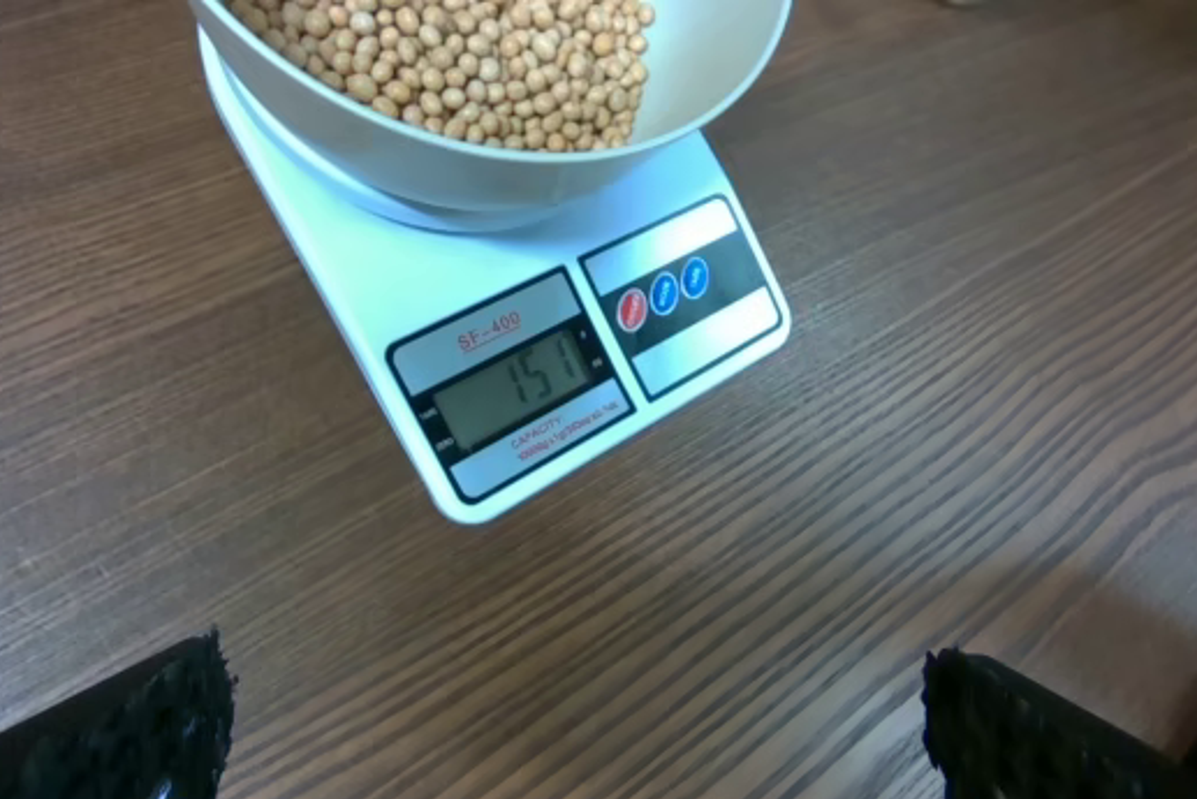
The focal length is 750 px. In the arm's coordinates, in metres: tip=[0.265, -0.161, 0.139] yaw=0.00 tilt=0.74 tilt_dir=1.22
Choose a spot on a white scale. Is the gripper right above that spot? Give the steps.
White scale: at (545, 332)
Where the gripper would land: (448, 629)
Gap right in the image ≈ 0.024 m
Gap up in the image ≈ 0.095 m
Image right, in the arm's axes = (cos(yaw), sin(yaw)) = (cos(0.00), sin(0.00)) = (1.000, 0.000)
Image up, in the arm's axes = (-sin(yaw), cos(yaw)) = (0.000, 1.000)
Move = gap right · image right + gap up · image up = 0.024 · (1.000, 0.000) + 0.095 · (0.000, 1.000) = (0.024, 0.095) m
Target = tip + move = (0.265, -0.161) + (0.024, 0.095) = (0.289, -0.066) m
Distance to move = √(0.024² + 0.095²) = 0.098 m
Lined up (within 0.02 m)? 0.098 ≥ 0.02, so no
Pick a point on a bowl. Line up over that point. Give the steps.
Bowl: at (716, 35)
Where the gripper would land: (448, 629)
Gap right in the image ≈ 0.061 m
Gap up in the image ≈ 0.174 m
Image right, in the arm's axes = (cos(yaw), sin(yaw)) = (cos(0.00), sin(0.00)) = (1.000, 0.000)
Image up, in the arm's axes = (-sin(yaw), cos(yaw)) = (0.000, 1.000)
Move = gap right · image right + gap up · image up = 0.061 · (1.000, 0.000) + 0.174 · (0.000, 1.000) = (0.061, 0.174) m
Target = tip + move = (0.265, -0.161) + (0.061, 0.174) = (0.326, 0.013) m
Distance to move = √(0.061² + 0.174²) = 0.184 m
Lined up to begin with (within 0.02 m)? 0.184 ≥ 0.02, so no
